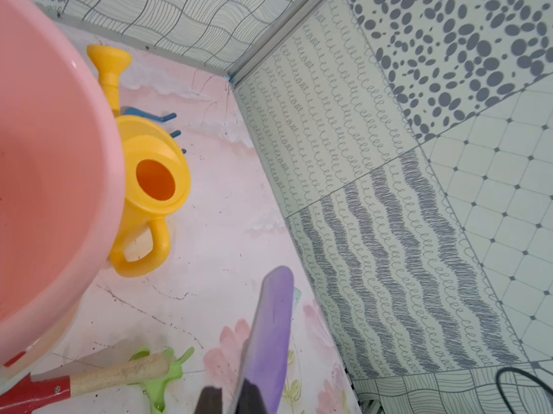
Q: From where this photo was taken, how far away is the spot at pixel (41, 116)?
A: 7.6in.
Q: How much further away from here is the green rake at pixel (158, 403) than the pink bucket at pixel (108, 142)?
A: 5.1in.
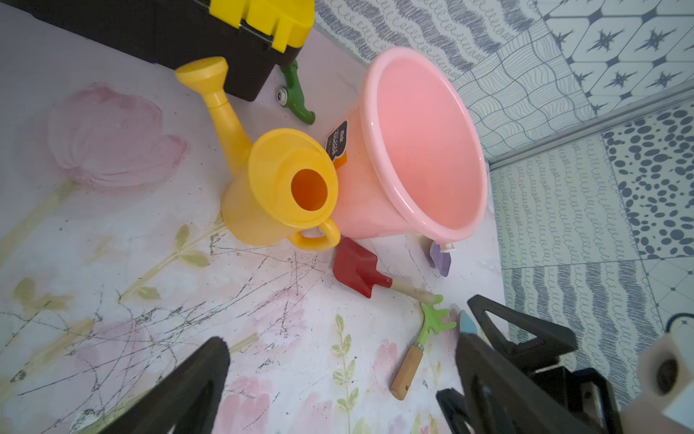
Q: From where this photo was taken, how far away is the green rake at pixel (432, 323)?
A: 18.4in.
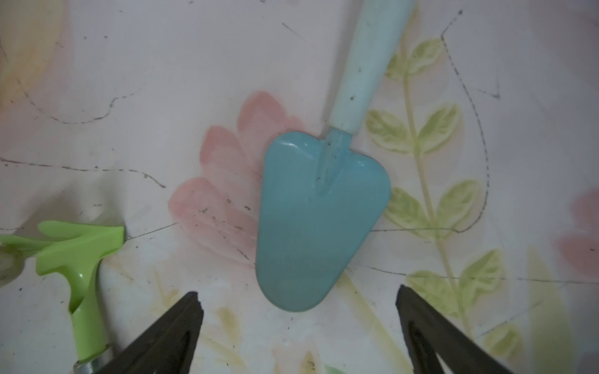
Q: From where this photo was taken, how far away is the light-blue trowel at pixel (321, 227)?
A: 4.8in.
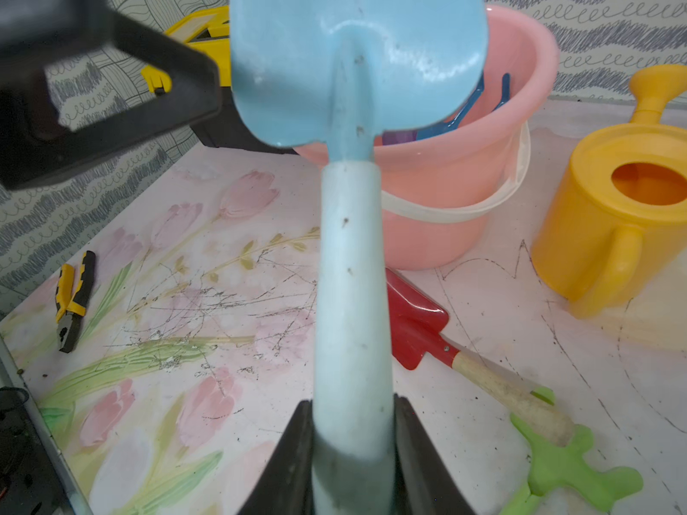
Q: From where this photo was taken, how far away is the spot at pixel (189, 322)?
A: 15.0in.
